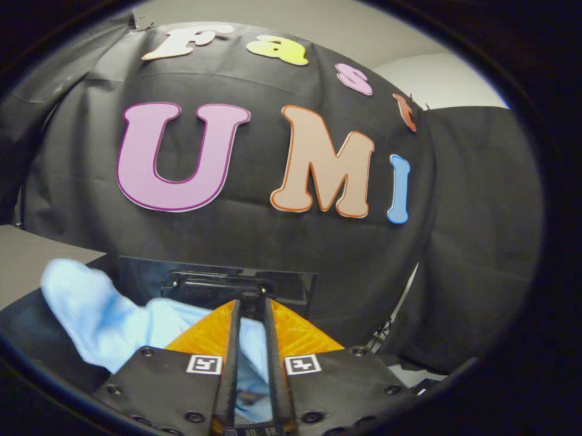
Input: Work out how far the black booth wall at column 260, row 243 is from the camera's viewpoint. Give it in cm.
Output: 45.1cm.
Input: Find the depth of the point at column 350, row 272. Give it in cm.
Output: 57.5cm.
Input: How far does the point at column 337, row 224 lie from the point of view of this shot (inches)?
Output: 20.9in.
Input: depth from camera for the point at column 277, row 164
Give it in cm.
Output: 44.6cm.
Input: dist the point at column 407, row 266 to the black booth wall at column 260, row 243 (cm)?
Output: 64.8cm.
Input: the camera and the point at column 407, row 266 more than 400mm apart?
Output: Yes.
